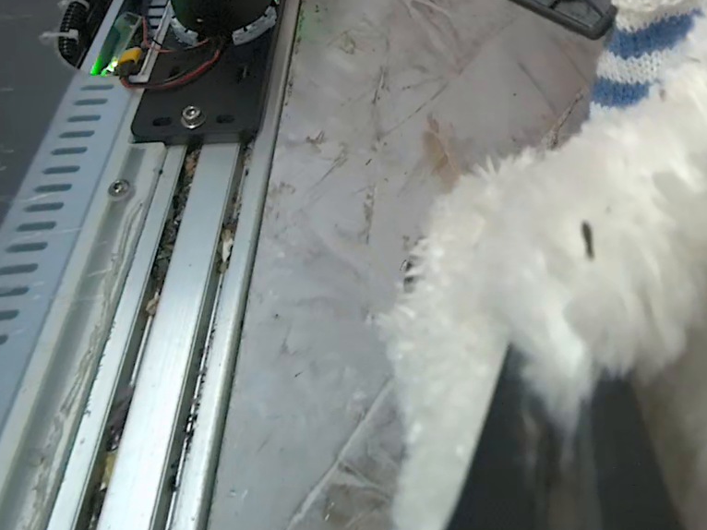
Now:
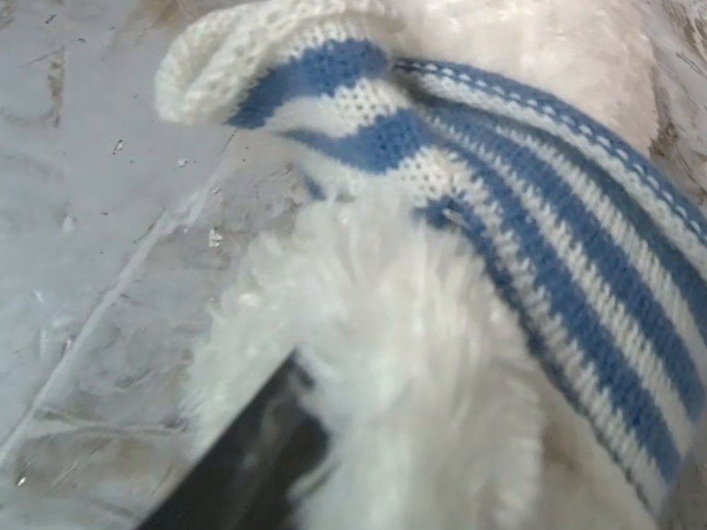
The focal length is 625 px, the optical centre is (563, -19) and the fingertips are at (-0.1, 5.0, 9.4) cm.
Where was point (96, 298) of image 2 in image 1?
[382, 382]
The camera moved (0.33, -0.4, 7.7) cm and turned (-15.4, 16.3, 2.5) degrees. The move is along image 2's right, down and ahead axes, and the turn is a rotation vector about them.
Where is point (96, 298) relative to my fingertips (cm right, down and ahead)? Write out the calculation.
Same point in image 1: (382, 382)
Lens distortion: small
Without the rotation = (382, 382) rotated by (15.4, -16.3, -2.5) degrees = (221, 218)
Disparity in x = 221 − 96 = 125 px
Pixels from centre = 221 − 563 = -342 px
Depth = (focal length × move right − pixels from centre × move ahead) / disparity = (625 × 0.33 − (-342) × 7.7) / 125 = (206.25 − (-2633.4)) / 125 = 2839.65 / 125 = 22.7 cm
Right of the camera ≈ -17.0 cm
Down from the camera ≈ 10.8 cm
From the fingertips = (right, down, depth) − fingertips = (-17.0, 10.8, 22.7) − (-0.1, 5.0, 9.4) = (-16.9, 5.8, 13.3) cm
Is that point where the fingertips would close? no
